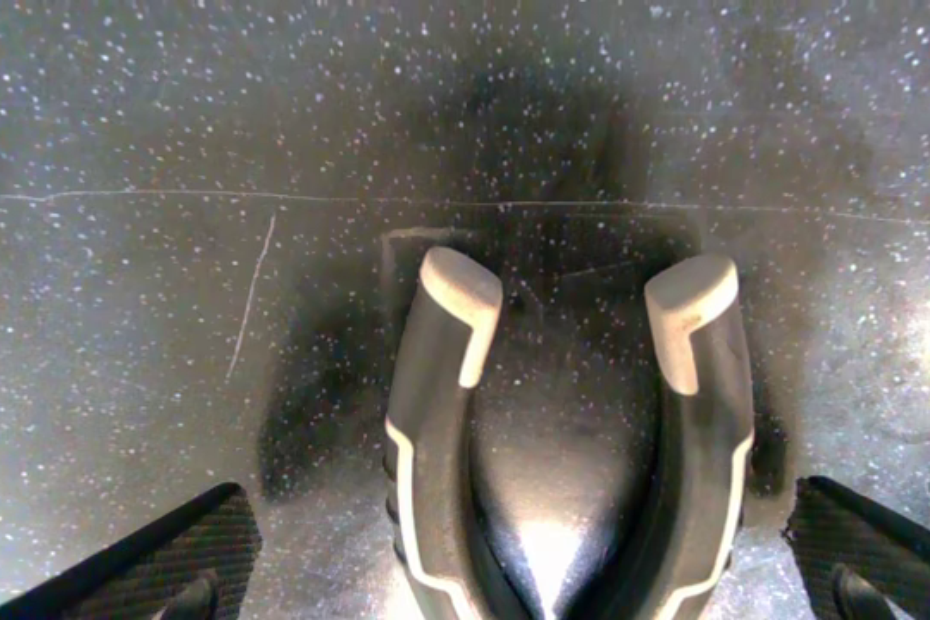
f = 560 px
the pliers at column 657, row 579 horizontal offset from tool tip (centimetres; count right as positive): +2.4
